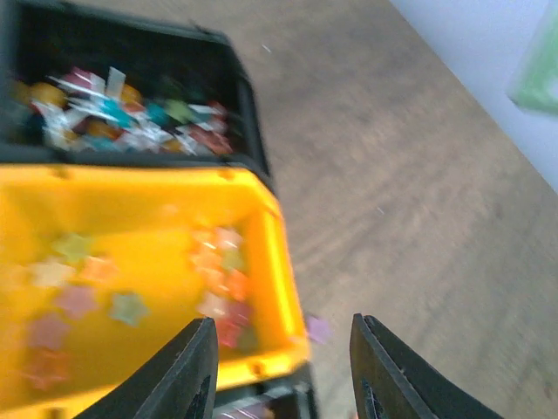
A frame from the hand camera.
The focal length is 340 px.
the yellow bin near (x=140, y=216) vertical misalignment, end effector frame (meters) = down 0.03
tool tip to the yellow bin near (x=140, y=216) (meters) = 0.17
